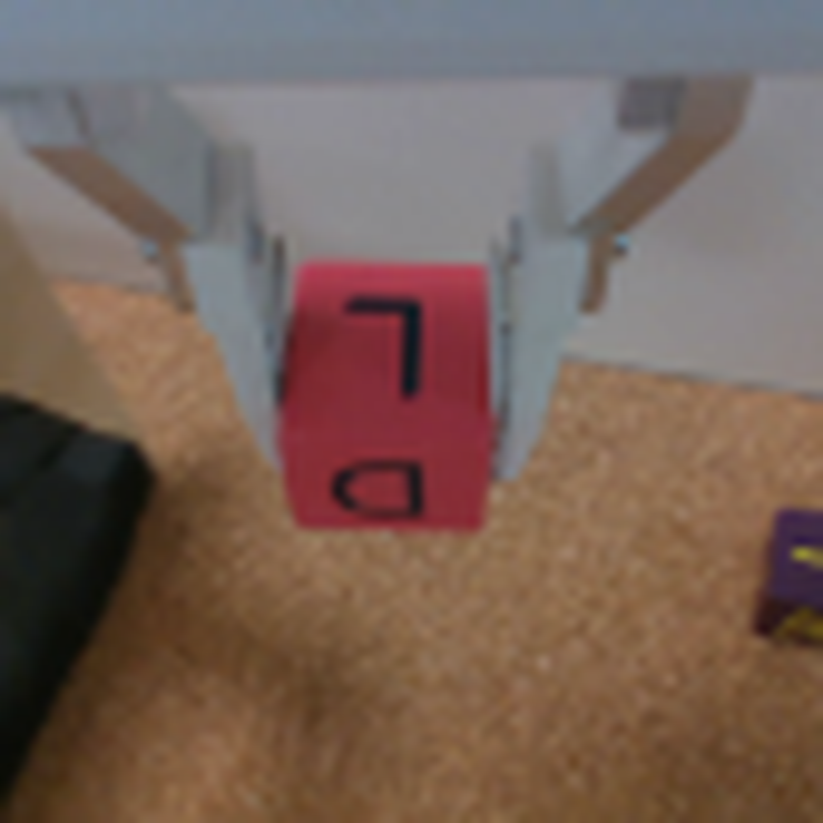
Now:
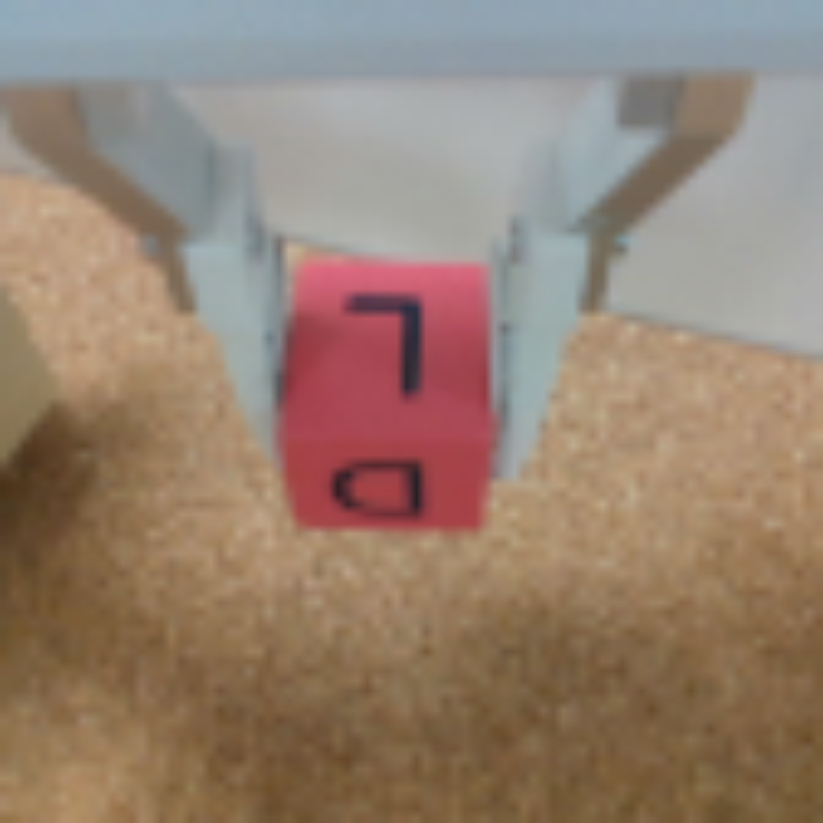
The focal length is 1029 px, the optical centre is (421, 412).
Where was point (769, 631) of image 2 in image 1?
[685, 597]
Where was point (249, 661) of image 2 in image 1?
[321, 650]
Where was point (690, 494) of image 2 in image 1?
[627, 500]
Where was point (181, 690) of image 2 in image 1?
[274, 674]
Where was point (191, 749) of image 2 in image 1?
[287, 714]
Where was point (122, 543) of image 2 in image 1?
[217, 572]
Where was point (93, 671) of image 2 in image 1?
[210, 666]
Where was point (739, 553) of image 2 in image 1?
[664, 541]
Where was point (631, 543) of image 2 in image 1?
[586, 541]
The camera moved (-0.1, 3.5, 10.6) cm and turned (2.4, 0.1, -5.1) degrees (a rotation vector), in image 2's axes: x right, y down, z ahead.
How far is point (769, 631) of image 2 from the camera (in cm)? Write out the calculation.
Match in image 1: (685, 597)
Lens distortion: small
Without the rotation = (685, 597) rotated by (-2.4, -0.1, 5.1) degrees = (666, 665)
Disparity in x = 666 - 769 = -103 px
Pixels from centre = 666 - 421 = 245 px
Depth = (focal length × move right - pixels from centre × move ahead) / disparity = (1029 × (-0.1) - 245 × 10.6) / (-103) = (-102.9 - 2597) / (-103) = -2699.9 / (-103) = 26.2 cm
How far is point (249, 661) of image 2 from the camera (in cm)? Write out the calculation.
Match in image 1: (321, 650)
Lens distortion: small
Without the rotation = (321, 650) rotated by (-2.4, -0.1, 5.1) degrees = (295, 686)
Disparity in x = 295 - 249 = 46 px
Pixels from centre = 295 - 421 = -126 px
Depth = (focal length × move right - pixels from centre × move ahead) / disparity = (1029 × (-0.1) - (-126) × 10.6) / 46 = (-102.9 - (-1335.6)) / 46 = 1232.7 / 46 = 26.8 cm
